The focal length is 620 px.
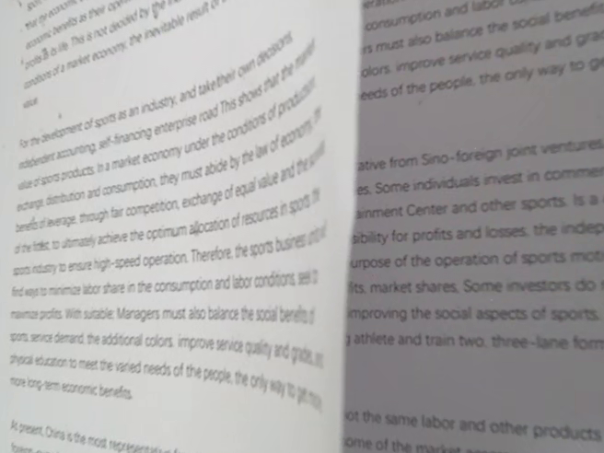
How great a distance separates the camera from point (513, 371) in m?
0.152

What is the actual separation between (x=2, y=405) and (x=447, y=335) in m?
0.157

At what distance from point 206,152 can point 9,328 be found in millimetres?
103

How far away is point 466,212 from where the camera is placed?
0.161m

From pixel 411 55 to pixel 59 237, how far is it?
4.98 inches

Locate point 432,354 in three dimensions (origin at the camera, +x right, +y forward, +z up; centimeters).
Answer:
(3.4, 16.1, -3.1)

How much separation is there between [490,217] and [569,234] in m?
0.019

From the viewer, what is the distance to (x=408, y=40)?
0.174 meters

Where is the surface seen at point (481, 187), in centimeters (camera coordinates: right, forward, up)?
(4.7, 16.0, 0.9)

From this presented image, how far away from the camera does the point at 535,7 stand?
6.30 inches

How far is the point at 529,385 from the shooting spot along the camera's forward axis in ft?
0.491

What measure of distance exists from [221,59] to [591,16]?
3.85 inches

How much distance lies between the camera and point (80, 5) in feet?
0.698

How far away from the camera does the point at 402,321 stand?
0.541 ft

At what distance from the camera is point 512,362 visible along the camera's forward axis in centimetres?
15.2

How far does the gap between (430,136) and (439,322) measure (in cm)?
4.7

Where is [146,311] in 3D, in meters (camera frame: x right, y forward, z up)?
(-0.045, 0.185, -0.023)

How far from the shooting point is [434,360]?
6.32 inches
